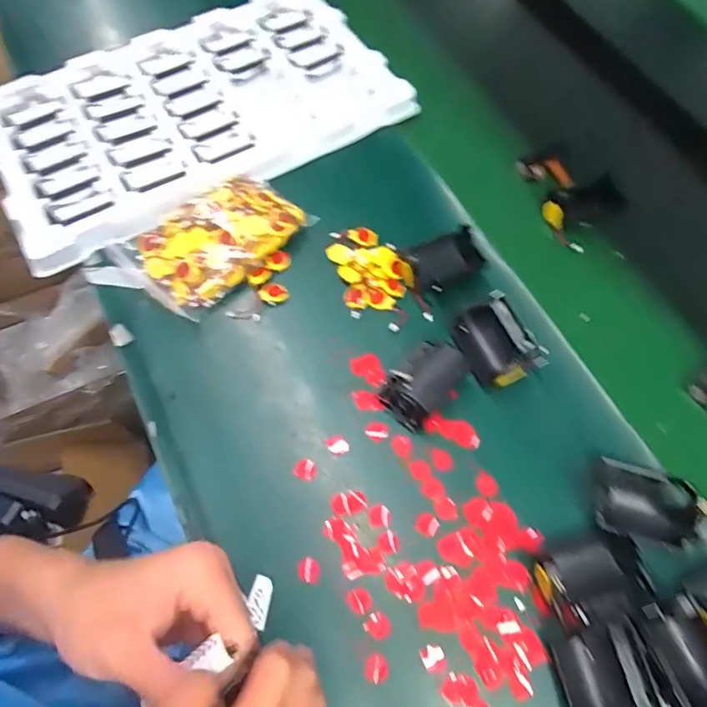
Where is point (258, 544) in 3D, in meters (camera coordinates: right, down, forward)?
(-0.073, 0.145, 0.375)

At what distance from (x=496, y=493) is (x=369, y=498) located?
102mm

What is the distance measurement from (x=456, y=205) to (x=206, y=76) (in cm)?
31.5

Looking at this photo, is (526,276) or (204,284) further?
(526,276)

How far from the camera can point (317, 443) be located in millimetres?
410

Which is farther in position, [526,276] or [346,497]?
[526,276]

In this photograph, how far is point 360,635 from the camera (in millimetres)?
354

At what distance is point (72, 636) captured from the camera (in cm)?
24.4

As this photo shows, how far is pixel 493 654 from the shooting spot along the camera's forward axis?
13.74 inches

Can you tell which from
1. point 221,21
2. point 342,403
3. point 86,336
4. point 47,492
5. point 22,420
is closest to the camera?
point 47,492

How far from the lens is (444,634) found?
35.4 cm

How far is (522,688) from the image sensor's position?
0.338m

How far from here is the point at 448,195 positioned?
1.725 ft

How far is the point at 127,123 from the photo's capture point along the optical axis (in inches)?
20.75

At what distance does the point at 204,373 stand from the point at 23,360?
1.966ft

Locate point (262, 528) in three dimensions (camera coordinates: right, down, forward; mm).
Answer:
(-70, 135, 379)

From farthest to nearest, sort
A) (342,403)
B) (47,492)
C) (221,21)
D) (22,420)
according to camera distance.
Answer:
(22,420) → (221,21) → (342,403) → (47,492)

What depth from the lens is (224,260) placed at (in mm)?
448

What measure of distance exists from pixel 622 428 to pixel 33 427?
0.846 m

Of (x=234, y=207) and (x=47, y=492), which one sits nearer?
(x=47, y=492)

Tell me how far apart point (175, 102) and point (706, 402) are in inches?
23.82

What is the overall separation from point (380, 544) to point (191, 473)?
6.21 inches

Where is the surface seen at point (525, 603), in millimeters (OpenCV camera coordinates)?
(126, 183, 361)
